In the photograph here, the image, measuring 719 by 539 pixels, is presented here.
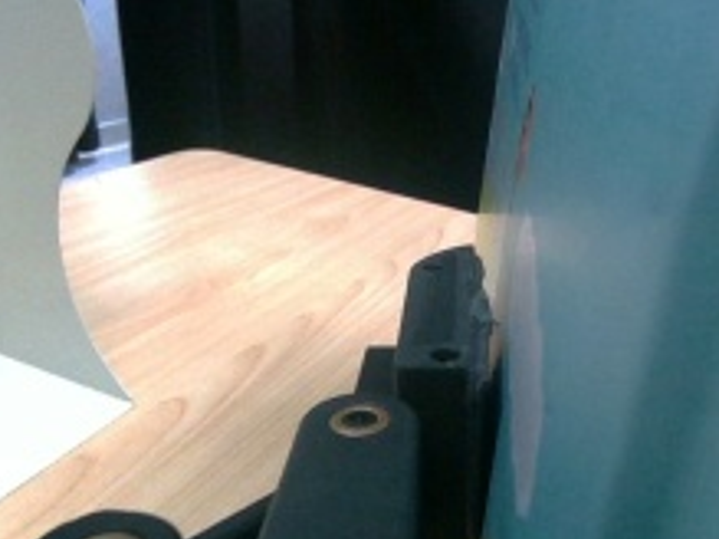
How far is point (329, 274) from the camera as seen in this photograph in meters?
0.408

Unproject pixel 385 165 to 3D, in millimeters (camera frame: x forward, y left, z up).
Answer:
(1445, -57, 206)

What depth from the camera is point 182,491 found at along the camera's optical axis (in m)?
0.249

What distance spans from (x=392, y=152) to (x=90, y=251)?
1049 millimetres

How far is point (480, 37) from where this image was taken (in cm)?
124.3

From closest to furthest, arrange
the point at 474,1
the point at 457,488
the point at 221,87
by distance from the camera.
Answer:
the point at 457,488
the point at 474,1
the point at 221,87

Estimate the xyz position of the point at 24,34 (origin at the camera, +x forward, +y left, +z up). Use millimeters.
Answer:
(249, 107, 76)

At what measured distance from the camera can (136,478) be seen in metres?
0.255

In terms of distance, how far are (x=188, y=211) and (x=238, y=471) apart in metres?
0.261

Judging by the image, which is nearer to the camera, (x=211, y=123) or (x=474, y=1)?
(x=474, y=1)

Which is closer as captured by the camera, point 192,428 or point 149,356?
point 192,428

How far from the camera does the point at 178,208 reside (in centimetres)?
48.9

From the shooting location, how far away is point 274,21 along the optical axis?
1470 millimetres

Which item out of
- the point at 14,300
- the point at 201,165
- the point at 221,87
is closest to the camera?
the point at 14,300

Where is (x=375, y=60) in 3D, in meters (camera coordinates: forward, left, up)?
(1.388, -0.036, 0.400)

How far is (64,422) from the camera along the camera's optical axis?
281mm

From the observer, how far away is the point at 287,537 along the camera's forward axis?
63 mm

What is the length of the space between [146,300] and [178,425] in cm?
10.7

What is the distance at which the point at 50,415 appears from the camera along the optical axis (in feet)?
0.934

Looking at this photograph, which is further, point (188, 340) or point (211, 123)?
point (211, 123)

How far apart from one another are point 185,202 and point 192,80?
3.204ft

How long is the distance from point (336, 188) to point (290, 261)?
136mm

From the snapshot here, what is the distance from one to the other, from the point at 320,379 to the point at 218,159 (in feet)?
1.075
